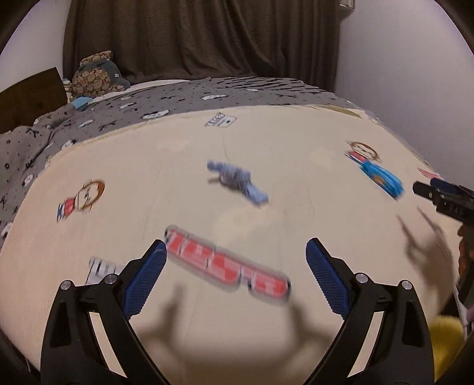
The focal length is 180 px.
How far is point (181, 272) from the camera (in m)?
0.163
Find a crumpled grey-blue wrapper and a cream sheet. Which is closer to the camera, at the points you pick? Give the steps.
Crumpled grey-blue wrapper: at (237, 184), depth ≈ 24.4 cm
Cream sheet: at (148, 178), depth ≈ 27.6 cm
Comparison: 24.4 < 27.6
Closer: crumpled grey-blue wrapper
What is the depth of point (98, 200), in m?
0.241
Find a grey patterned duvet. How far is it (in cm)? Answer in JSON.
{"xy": [178, 101], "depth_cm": 59.9}
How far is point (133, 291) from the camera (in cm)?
6.4
